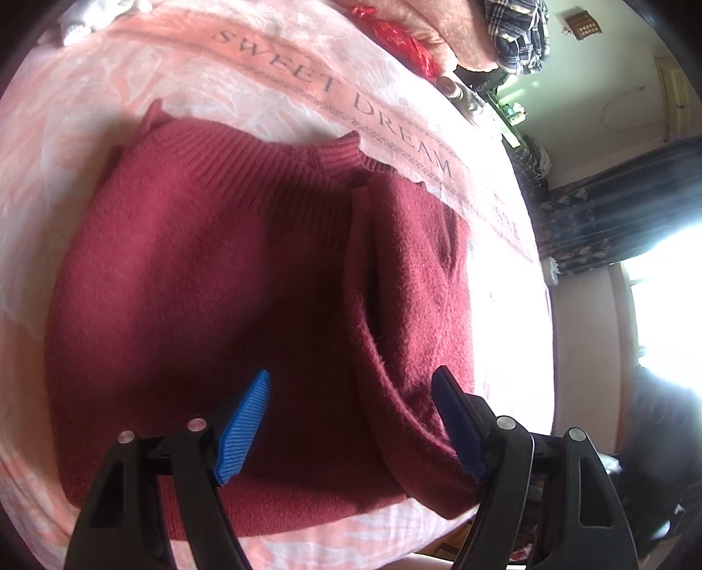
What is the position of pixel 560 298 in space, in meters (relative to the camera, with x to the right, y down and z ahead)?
(1.756, 0.007, 1.768)

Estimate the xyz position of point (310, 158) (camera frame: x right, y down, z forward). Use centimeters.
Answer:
(-3.5, -12.0, 21.0)

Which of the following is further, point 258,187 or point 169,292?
point 258,187

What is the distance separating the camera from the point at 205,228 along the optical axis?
0.135m

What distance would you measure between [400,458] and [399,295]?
0.309ft

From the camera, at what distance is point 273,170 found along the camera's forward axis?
0.574 ft

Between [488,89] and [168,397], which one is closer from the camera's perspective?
[168,397]

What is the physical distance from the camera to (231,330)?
5.31 inches

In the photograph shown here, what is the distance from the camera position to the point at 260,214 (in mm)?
160

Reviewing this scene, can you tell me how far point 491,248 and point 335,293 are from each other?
13.87 inches

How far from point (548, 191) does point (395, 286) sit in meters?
2.788

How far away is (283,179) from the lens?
0.179m

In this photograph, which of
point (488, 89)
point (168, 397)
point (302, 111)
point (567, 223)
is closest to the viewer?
point (168, 397)

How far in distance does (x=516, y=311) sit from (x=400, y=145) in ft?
1.163

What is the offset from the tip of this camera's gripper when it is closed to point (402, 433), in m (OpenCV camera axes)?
(0.027, 0.035, -0.005)

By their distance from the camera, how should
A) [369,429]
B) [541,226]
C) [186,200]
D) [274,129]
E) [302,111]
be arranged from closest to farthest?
[186,200], [369,429], [274,129], [302,111], [541,226]

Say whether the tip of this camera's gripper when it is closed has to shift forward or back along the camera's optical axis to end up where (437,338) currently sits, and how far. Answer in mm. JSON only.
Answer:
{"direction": "forward", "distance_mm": 42}

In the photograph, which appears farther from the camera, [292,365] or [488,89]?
[488,89]

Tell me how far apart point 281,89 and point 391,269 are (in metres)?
0.236

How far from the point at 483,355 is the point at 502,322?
96 millimetres

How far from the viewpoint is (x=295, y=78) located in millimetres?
234

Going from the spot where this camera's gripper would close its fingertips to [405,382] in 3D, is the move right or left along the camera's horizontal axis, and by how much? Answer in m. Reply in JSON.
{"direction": "right", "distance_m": 0.030}

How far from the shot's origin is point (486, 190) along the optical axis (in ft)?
1.562

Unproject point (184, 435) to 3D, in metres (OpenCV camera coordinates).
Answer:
(-0.051, 0.042, 0.063)

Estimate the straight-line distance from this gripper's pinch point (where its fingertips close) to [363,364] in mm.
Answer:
12

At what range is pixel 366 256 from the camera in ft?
0.540

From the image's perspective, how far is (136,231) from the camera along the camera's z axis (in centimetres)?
10.3
